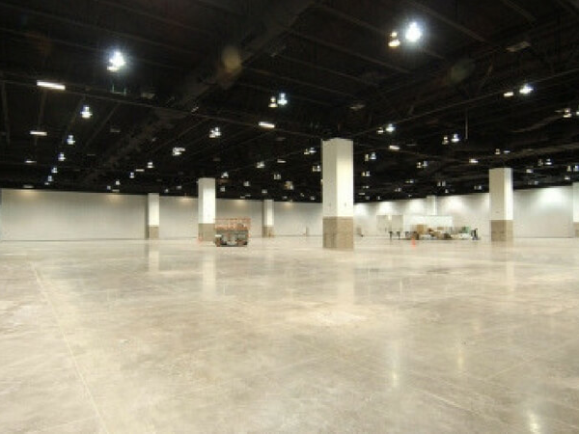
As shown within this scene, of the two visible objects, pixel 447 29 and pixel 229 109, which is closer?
pixel 447 29

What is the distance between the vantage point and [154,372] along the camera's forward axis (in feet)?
13.5

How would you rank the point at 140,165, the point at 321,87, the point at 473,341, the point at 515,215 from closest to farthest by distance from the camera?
the point at 473,341 < the point at 321,87 < the point at 140,165 < the point at 515,215

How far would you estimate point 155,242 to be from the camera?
4272cm

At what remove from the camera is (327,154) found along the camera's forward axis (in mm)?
26026

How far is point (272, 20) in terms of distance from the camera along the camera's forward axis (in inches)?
443

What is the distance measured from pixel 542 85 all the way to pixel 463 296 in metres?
14.0

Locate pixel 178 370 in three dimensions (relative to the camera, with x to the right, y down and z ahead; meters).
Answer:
(-1.20, 1.66, 4.17)

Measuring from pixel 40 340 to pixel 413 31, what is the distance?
12.2 metres

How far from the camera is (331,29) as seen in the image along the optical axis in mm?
13273

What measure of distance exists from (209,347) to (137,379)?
1208mm

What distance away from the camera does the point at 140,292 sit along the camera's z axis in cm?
952

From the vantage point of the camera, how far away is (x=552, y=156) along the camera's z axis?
116ft

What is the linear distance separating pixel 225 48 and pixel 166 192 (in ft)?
156

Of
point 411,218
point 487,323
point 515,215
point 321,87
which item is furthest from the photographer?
point 515,215

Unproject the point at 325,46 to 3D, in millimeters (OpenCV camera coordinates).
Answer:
(1345, -6363, 14530)

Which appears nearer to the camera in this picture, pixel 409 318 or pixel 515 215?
pixel 409 318

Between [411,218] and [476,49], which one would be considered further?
[411,218]

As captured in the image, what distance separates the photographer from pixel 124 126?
24.2 meters

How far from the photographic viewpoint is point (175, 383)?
3825mm

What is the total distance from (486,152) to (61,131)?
30474 mm

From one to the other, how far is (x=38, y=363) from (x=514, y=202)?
212 ft

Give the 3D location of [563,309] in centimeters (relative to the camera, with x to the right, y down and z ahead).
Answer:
(508, 171, 730)
